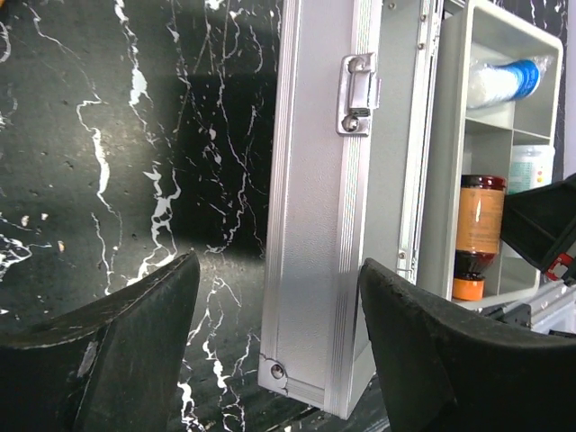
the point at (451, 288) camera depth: 0.25 meters
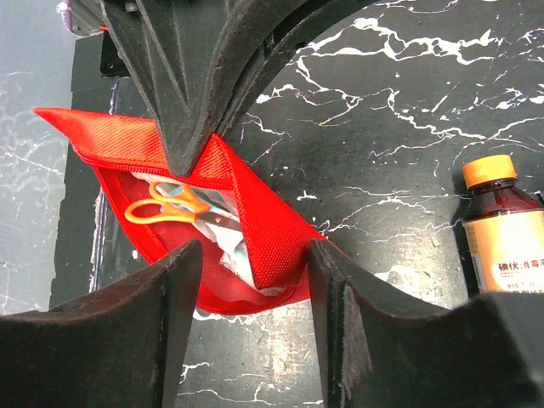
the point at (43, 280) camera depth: 0.34 meters
